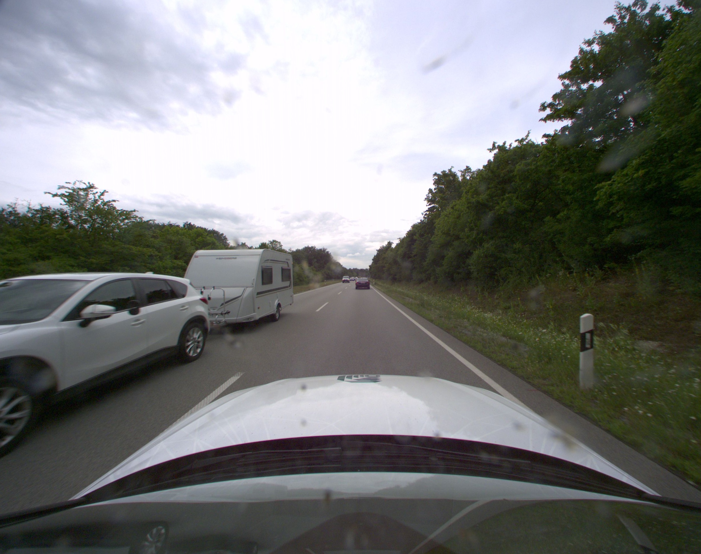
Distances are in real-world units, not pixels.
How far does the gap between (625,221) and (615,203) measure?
2.40 metres

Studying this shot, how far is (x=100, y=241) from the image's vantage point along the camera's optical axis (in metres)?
20.5

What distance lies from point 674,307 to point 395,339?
21.8 ft

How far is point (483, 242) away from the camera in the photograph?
1523 cm

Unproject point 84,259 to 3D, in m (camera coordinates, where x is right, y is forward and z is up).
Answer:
(-18.10, 17.54, 1.09)

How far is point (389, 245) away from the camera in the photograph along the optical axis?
260 ft

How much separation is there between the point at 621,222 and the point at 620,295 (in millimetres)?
2577

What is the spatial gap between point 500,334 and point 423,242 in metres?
24.5

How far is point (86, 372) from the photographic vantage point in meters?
3.05

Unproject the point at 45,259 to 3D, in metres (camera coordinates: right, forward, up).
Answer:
(-20.20, 17.08, 1.06)

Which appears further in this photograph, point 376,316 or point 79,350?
point 376,316

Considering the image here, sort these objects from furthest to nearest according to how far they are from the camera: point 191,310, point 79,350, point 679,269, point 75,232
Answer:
1. point 75,232
2. point 679,269
3. point 191,310
4. point 79,350

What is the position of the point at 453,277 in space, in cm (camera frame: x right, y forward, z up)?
(760, 2040, -14)

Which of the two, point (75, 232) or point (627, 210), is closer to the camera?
point (627, 210)

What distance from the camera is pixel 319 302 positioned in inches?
643

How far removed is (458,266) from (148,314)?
18.1 meters

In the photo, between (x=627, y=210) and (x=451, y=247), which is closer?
(x=627, y=210)

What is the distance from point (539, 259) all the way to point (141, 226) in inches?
1089

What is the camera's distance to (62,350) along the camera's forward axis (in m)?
3.03

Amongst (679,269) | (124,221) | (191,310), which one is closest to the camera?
(191,310)

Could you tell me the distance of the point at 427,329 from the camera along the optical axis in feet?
24.9

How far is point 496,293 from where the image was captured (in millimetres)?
13529

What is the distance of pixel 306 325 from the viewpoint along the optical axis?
8.48 meters
